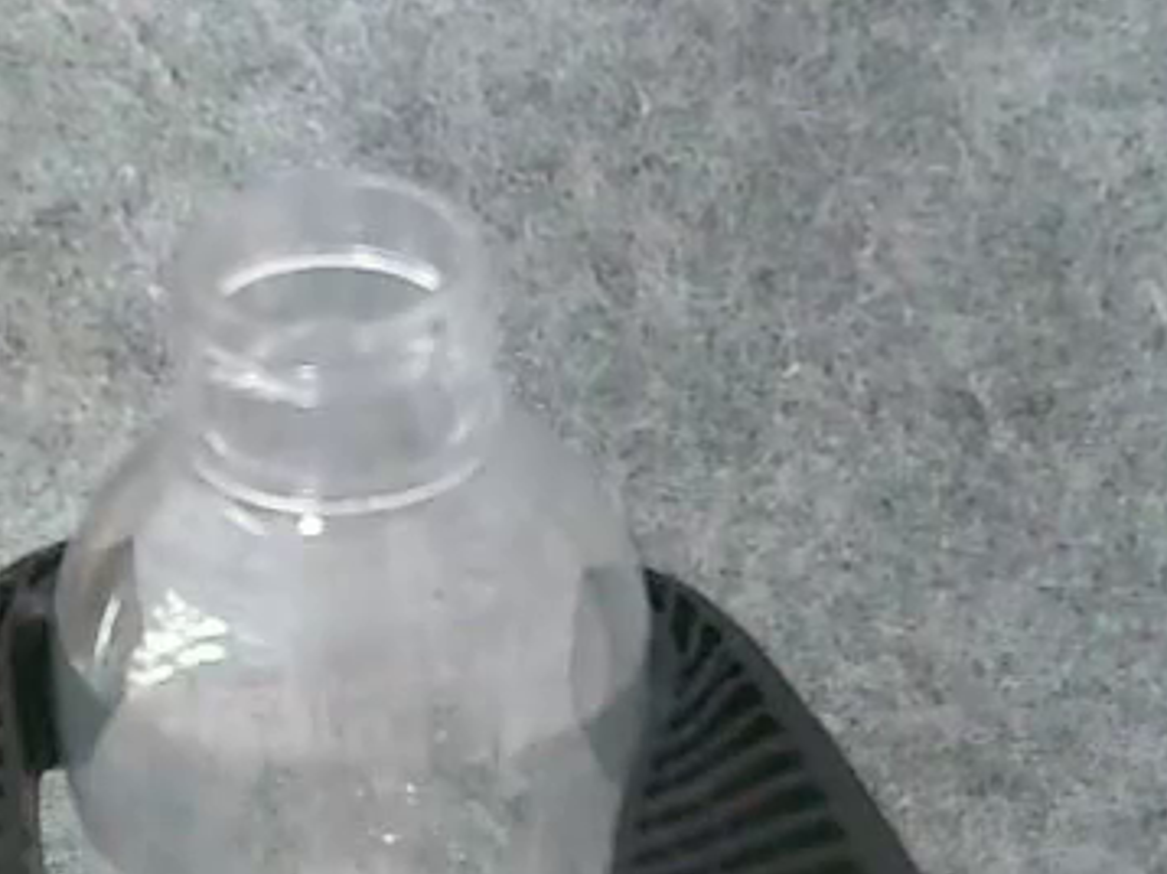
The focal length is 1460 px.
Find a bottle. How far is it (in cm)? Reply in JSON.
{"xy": [350, 598], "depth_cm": 11.9}
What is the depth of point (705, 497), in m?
0.216
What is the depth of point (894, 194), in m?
0.217
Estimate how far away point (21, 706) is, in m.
0.112
